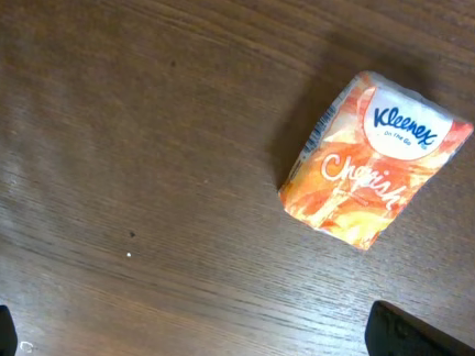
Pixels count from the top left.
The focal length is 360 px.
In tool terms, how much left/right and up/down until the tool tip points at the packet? Right: 8.7 centimeters, up: 2.7 centimeters
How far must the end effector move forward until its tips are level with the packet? 8.4 centimeters
